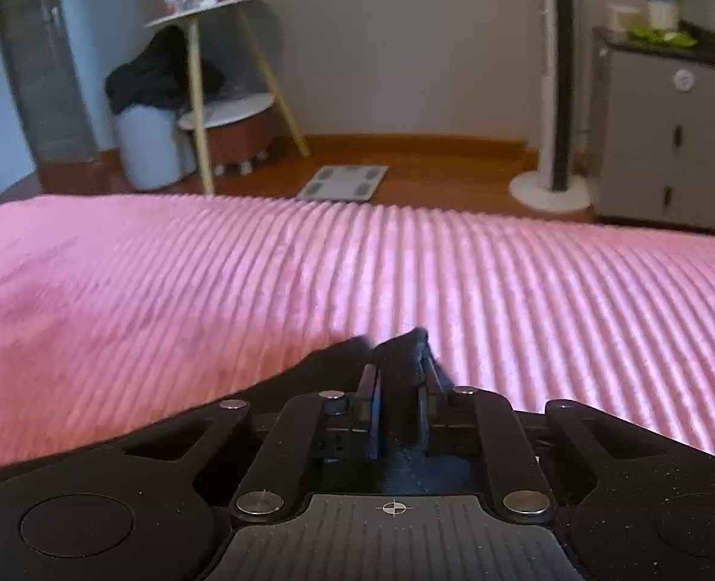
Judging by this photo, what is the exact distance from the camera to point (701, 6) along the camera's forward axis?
31.19 inches

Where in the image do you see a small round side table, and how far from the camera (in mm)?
[195,65], 1413 mm

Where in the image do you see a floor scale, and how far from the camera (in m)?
(343, 184), 1.630 m

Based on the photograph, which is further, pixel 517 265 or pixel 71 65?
pixel 71 65

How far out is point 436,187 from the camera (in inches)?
60.04

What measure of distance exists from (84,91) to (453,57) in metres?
2.097

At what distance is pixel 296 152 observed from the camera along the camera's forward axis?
189.5 centimetres

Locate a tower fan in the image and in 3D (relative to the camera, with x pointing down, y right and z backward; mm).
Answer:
[555, 45], at (-721, 576, -1081)

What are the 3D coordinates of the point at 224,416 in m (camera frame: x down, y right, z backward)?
(0.025, -0.026, -0.083)

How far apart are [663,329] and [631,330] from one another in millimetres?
22

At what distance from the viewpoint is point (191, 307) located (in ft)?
1.023

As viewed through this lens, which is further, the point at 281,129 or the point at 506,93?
the point at 281,129

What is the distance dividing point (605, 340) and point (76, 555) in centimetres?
25.5

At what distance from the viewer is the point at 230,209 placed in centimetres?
41.5

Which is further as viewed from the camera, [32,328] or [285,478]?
[32,328]

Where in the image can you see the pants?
[325,371]

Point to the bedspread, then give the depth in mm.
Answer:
[573,287], 260 mm

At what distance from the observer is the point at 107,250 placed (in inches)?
15.69

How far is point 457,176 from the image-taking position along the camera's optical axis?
1579mm

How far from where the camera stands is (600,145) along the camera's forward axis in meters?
1.106

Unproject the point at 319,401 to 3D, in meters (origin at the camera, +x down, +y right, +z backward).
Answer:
(0.023, -0.008, -0.090)

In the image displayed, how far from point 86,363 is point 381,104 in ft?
5.357
